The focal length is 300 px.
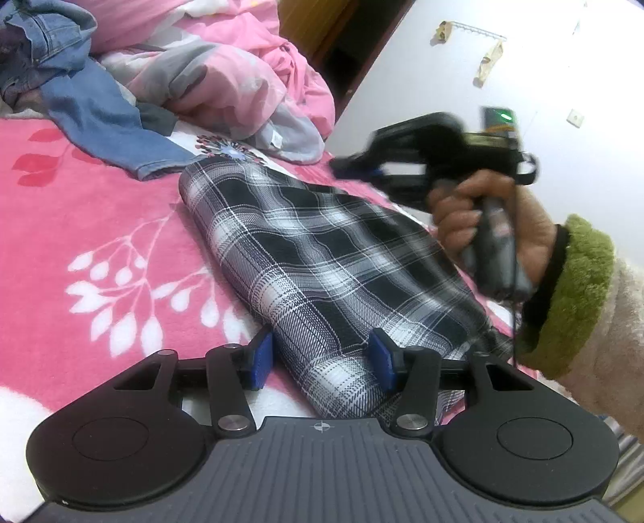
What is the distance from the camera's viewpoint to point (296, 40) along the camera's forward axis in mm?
1839

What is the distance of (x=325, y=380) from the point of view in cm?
12.2

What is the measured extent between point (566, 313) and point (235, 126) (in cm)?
52.2

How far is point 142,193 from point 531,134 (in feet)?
5.244

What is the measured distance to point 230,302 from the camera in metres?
0.162

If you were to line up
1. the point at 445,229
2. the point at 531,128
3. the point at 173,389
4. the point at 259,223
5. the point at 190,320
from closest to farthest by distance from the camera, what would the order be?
the point at 173,389 < the point at 190,320 < the point at 259,223 < the point at 445,229 < the point at 531,128

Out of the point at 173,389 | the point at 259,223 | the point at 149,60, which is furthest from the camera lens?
the point at 149,60

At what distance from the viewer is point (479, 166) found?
0.702 ft

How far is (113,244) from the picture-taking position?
147 mm

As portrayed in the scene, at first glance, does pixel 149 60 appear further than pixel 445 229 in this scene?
Yes

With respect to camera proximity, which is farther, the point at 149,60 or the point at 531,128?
the point at 531,128

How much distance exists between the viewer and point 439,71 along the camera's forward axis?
1429 mm

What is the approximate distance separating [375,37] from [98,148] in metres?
2.325

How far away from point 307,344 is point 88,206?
171mm

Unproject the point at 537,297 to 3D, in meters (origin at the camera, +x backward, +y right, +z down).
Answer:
(-0.193, 0.165, 0.024)

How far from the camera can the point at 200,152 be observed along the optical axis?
1.211 ft

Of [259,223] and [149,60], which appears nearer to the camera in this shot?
[259,223]

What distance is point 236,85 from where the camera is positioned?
38.3 cm

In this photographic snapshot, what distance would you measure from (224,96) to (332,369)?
1.431 feet

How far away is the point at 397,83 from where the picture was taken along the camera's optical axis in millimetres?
1619

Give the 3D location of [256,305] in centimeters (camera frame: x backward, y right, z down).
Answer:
(-15.1, -3.4, 2.0)

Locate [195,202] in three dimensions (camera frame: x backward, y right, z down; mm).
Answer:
(-198, -91, -45)

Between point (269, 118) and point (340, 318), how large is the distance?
0.478 m
